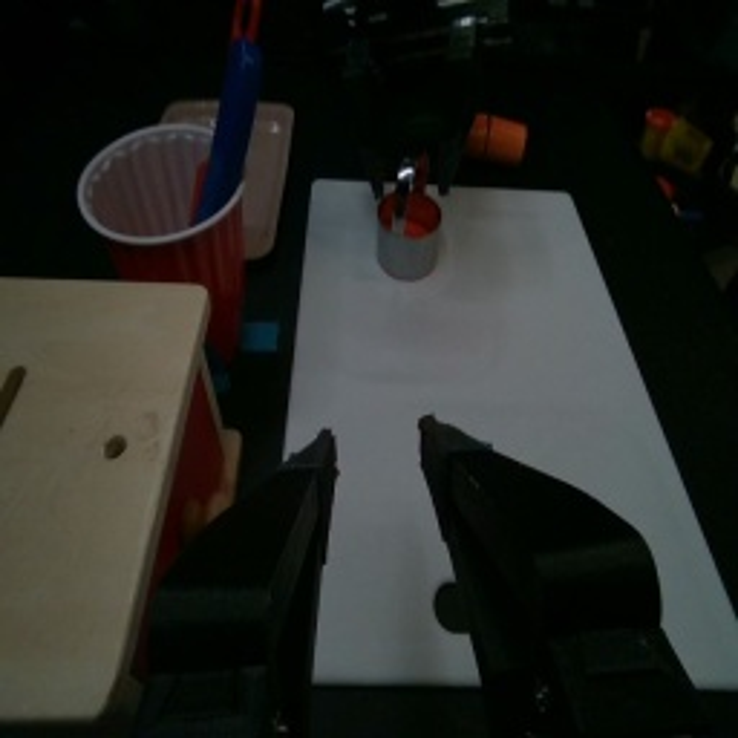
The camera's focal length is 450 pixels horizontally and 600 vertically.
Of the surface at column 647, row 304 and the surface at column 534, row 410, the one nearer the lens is the surface at column 534, row 410.
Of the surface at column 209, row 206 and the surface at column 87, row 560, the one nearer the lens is the surface at column 87, row 560.
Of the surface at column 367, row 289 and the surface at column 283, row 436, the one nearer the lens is the surface at column 283, row 436.
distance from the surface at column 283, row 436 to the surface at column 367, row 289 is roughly 13.0cm
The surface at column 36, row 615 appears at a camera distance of 14.8cm.
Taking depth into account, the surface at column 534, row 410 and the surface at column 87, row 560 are 28.4cm apart.
